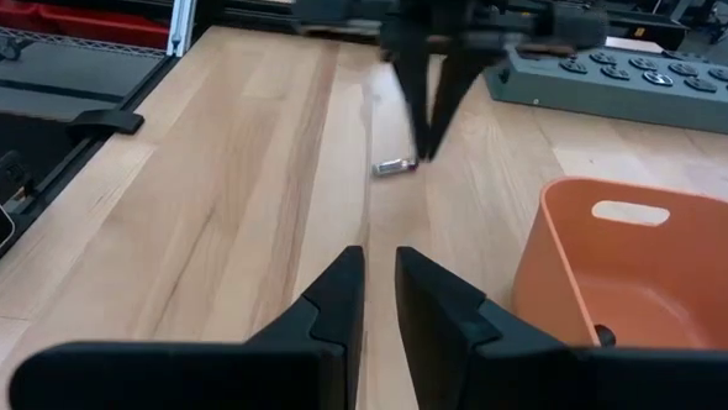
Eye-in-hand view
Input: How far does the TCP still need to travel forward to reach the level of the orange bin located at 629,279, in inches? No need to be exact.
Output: 5
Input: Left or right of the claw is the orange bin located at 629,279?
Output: right
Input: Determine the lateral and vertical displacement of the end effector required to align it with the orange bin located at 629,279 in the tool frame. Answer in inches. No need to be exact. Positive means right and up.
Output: (7, -4)
